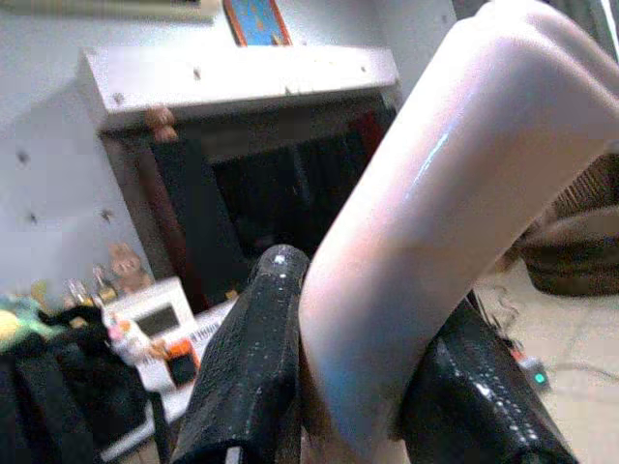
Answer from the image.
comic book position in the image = Comic book not visible.
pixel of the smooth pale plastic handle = (x=426, y=222)
